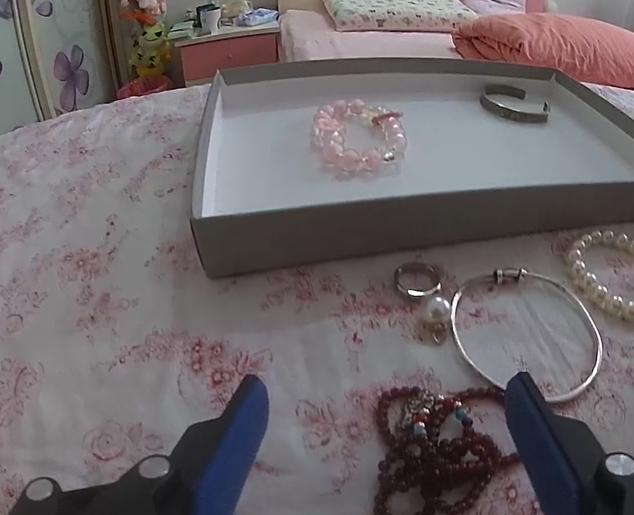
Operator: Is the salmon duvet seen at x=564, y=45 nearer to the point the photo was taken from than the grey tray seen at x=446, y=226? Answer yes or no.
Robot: No
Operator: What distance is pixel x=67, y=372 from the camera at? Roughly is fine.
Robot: 16 centimetres
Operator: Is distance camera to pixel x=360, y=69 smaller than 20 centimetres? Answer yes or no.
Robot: No
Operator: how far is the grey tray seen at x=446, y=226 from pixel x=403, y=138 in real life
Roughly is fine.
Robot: 10 centimetres
